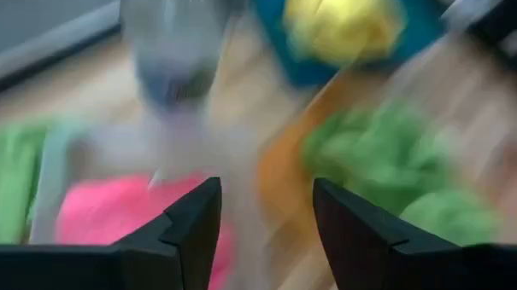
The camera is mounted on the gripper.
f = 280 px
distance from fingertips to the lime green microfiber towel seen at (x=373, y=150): 239 mm
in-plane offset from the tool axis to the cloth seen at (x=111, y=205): left: 136 mm and down: 87 mm
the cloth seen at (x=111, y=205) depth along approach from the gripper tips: 125 mm
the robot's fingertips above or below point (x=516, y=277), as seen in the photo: above
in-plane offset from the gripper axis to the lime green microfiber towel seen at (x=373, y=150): right: 132 mm and down: 57 mm
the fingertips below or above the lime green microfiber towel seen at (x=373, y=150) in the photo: below
